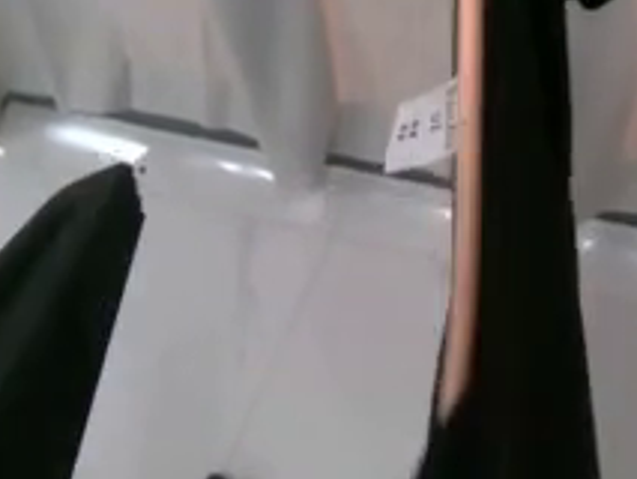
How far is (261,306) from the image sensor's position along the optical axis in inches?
53.12

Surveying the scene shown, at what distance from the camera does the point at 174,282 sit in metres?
1.399

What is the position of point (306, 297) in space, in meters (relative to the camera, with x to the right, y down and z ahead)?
(-0.010, 0.079, 1.345)

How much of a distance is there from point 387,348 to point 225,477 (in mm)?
260

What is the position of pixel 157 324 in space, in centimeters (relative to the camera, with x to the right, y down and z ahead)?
(-21.3, 11.5, 136.4)

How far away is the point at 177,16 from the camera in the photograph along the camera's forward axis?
1.363m

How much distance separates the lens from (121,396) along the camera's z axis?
130.8cm

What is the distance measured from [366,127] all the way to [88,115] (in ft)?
1.540

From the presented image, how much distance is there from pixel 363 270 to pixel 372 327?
0.093 metres

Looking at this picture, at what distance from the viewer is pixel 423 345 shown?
4.166 feet

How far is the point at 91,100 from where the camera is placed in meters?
1.559

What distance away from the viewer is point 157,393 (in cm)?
130.1

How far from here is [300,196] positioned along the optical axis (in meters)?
1.440

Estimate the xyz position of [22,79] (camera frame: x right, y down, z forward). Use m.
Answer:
(-0.463, -0.256, 1.600)

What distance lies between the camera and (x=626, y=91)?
1.147m

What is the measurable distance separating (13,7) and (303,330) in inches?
25.61
